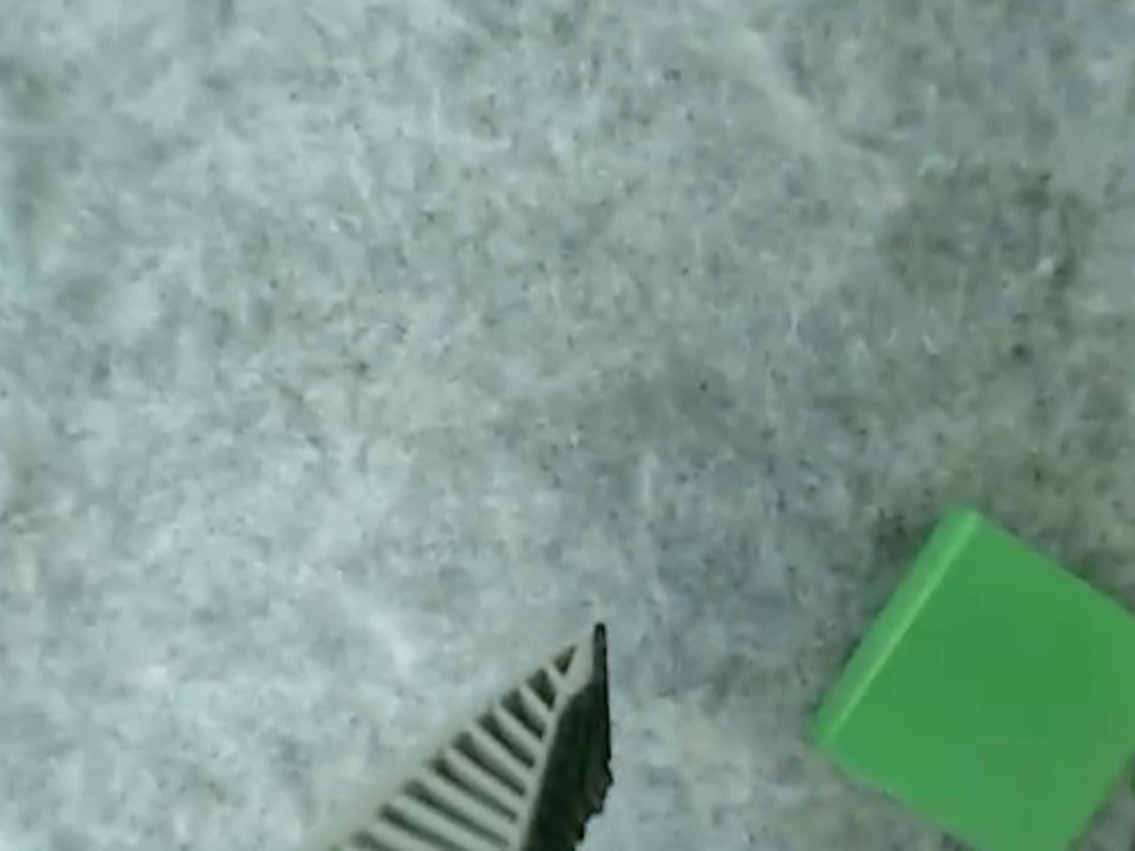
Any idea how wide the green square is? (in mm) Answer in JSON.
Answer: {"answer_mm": 33}
